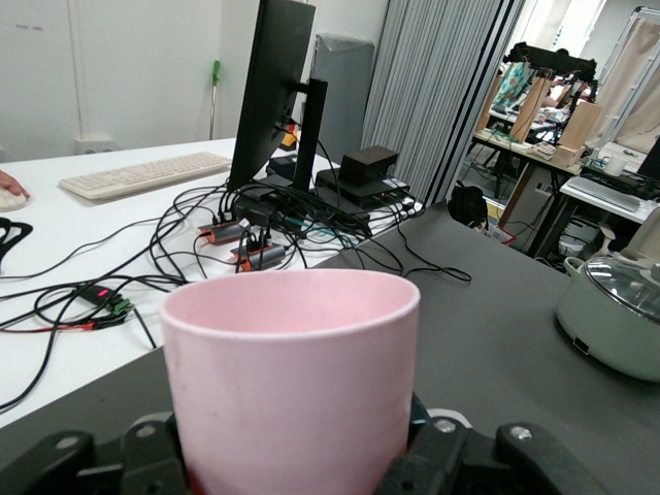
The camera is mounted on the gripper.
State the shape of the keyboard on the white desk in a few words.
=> Long and rectangular
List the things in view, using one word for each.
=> Cup, gripper, monitor, keyboard, cables, pot, desks, hand
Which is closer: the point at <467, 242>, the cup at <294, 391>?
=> The nearer one is the cup at <294, 391>.
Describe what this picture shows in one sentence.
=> A pink cup is held close to the camera by a black gripper, in front of desks with a monitor, a keyboard, a tangle of black cables and a pot with a clear lid.
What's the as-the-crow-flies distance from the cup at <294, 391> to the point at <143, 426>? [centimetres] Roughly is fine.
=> They're about 6 cm apart.
